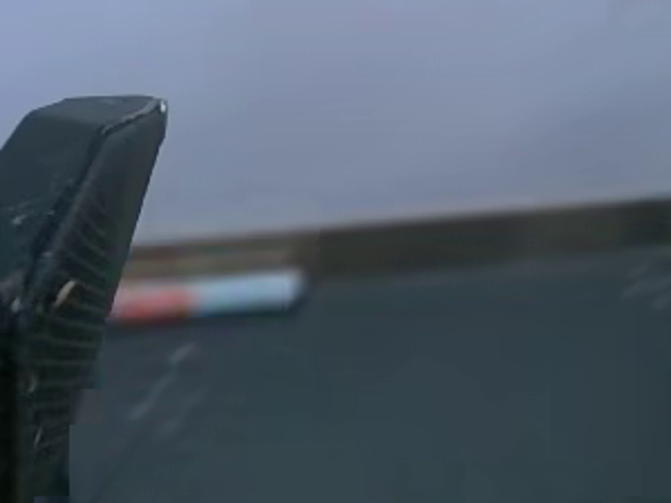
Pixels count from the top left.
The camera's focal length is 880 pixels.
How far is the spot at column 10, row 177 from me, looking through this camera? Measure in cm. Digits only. 7.4
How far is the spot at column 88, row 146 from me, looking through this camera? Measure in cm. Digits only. 7.7
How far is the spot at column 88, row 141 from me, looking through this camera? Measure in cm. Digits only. 7.8
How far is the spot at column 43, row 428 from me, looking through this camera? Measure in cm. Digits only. 7.2
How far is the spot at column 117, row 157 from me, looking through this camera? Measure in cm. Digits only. 8.1
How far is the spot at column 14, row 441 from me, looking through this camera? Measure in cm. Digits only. 7.0
